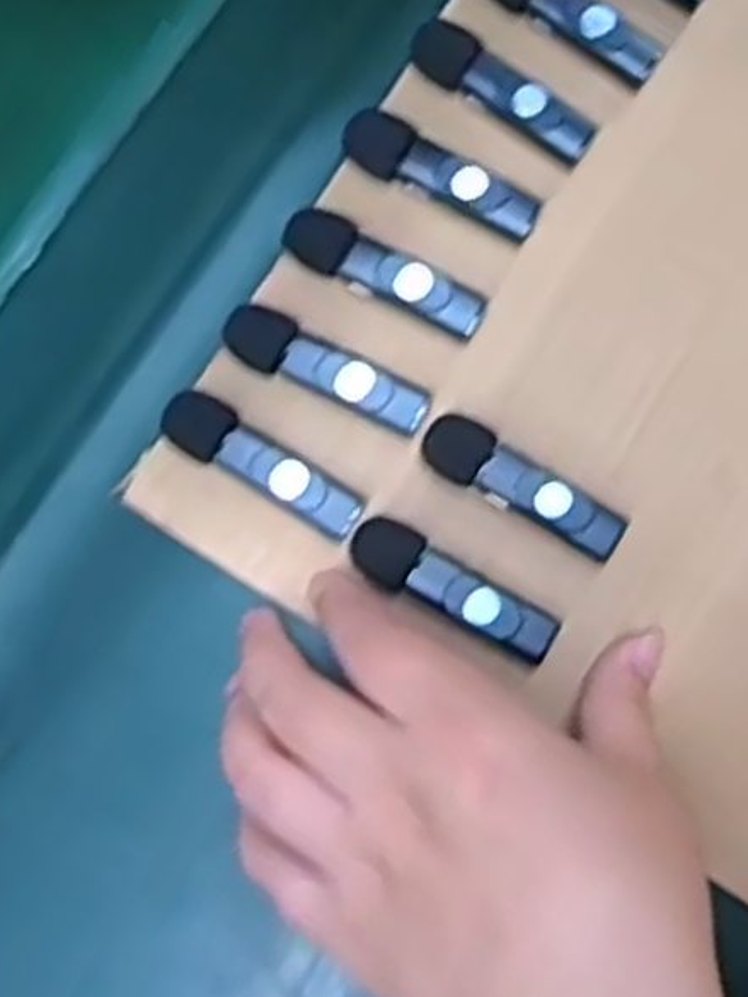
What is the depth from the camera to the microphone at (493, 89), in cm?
39.5
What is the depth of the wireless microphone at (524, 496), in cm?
36.8
